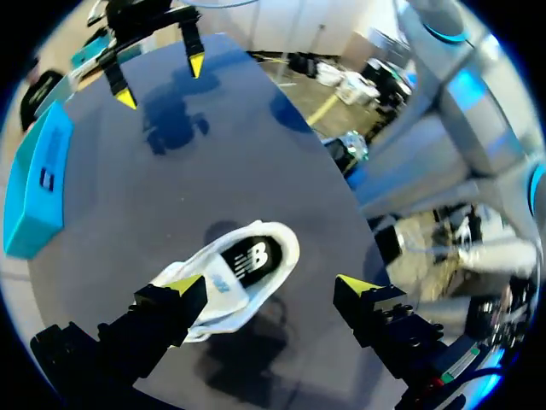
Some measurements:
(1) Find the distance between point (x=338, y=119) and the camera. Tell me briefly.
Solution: The camera is 60.8 inches from point (x=338, y=119).
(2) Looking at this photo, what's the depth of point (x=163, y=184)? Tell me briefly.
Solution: Roughly 11.1 inches.
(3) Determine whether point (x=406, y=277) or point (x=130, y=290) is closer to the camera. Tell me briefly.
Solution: It looks like point (x=130, y=290) is nearer.
